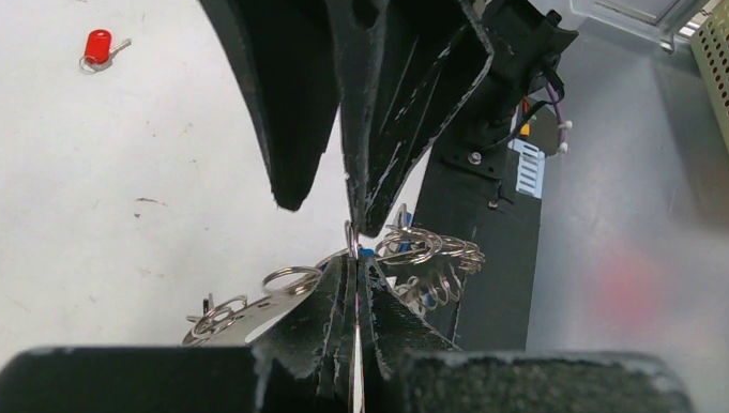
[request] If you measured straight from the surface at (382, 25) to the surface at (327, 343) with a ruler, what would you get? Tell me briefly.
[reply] I get 3.4 inches.
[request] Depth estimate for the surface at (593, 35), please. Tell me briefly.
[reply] The depth is 25.7 inches.
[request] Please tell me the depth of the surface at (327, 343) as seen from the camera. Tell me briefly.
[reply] It's roughly 3.1 inches from the lens.
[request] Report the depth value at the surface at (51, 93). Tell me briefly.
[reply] Its depth is about 17.1 inches.
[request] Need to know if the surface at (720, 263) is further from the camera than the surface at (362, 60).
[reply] yes
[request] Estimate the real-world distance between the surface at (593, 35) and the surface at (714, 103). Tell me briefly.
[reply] Roughly 7.1 inches in a straight line.
